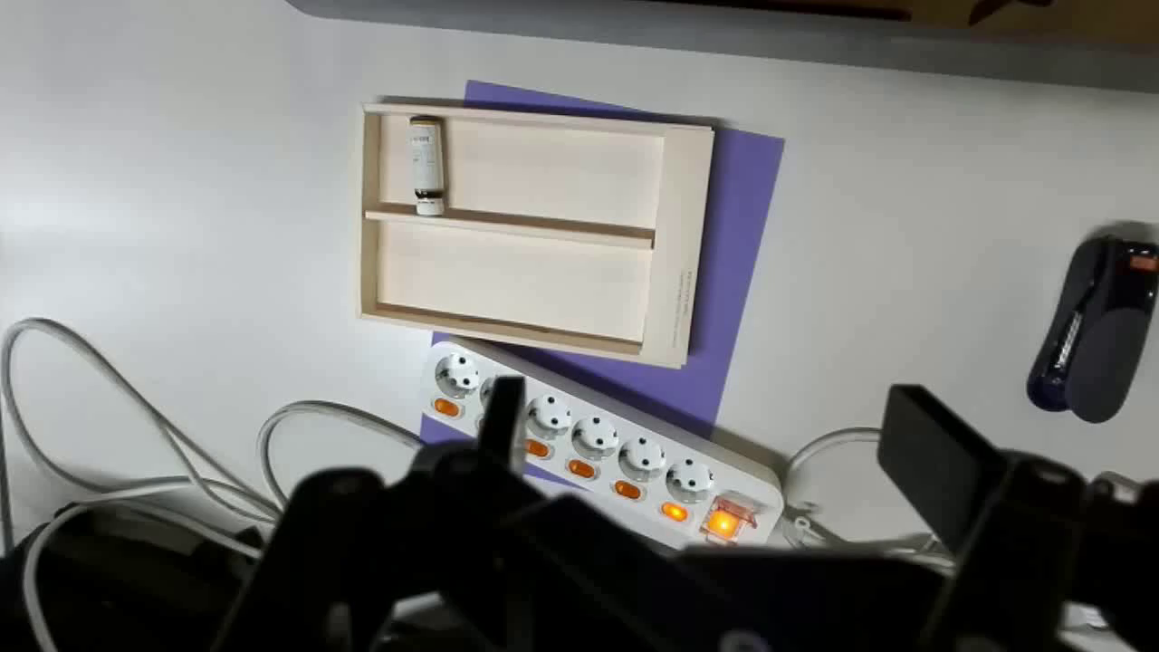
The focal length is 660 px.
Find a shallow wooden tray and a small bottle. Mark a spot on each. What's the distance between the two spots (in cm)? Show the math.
Shallow wooden tray: pixel (676, 245), depth ≈ 52.3 cm
Small bottle: pixel (427, 164), depth ≈ 53.7 cm
Gap across the image ≈ 21.0 cm
Depth gap = 53.7 - 52.3 = 1.4 cm
Distance = sqrt(gap across the image^2 + depth gap^2) = sqrt(21.0^2 + 1.4^2) = 21.0 cm
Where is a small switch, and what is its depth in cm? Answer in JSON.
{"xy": [674, 512], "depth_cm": 54.5}
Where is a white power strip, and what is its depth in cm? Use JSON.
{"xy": [619, 425], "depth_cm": 53.5}
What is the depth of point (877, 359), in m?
0.53
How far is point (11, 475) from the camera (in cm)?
71.6
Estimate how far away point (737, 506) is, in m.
0.53
